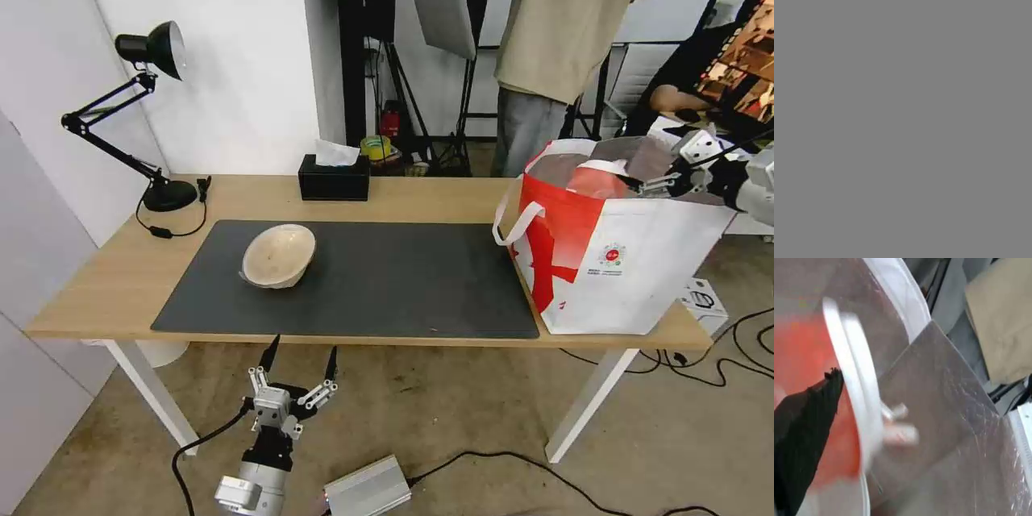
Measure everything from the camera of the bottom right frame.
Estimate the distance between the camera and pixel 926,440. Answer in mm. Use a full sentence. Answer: The photo places pixel 926,440 at a depth of 279 millimeters.
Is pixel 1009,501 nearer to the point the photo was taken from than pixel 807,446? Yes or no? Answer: no
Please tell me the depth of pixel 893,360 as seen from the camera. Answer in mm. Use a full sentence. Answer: In this image, the depth of pixel 893,360 is roughly 273 millimeters.
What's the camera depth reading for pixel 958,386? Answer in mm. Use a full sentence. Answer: Pixel 958,386 has a depth from the camera of 241 millimeters.
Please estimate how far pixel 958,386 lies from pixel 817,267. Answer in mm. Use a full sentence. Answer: A string stretched from pixel 958,386 to pixel 817,267 would measure 176 millimeters.
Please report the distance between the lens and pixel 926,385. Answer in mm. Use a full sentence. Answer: Along the camera's viewing axis, pixel 926,385 is 254 millimeters out.
